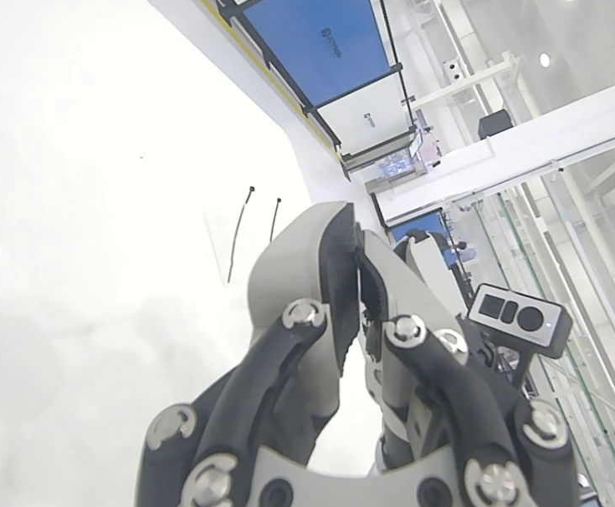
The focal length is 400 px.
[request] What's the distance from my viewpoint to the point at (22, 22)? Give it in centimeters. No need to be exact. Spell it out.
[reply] Twenty-five centimetres.
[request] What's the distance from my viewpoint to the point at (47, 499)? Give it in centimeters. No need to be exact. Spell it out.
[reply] Eighteen centimetres.
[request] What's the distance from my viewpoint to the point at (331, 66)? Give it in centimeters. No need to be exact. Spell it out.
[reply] Two hundred eighty-three centimetres.
